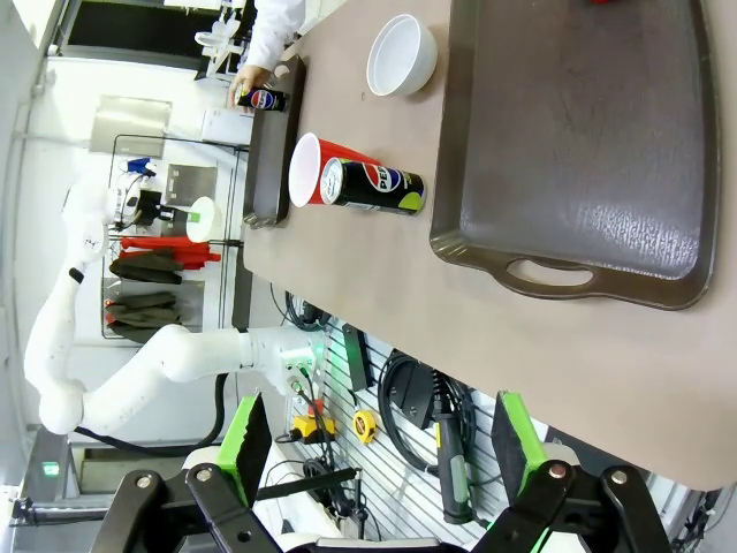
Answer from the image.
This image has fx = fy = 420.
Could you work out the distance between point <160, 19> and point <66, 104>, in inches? Roughly 51.1 in in a straight line.
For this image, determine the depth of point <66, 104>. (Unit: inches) It's roughly 118.9 in from the lens.
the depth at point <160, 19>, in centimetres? That's 329.4 cm.
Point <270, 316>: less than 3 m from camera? No.
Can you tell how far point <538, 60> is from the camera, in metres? It's 0.339 m away.
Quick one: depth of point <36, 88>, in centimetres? That's 272.5 cm.
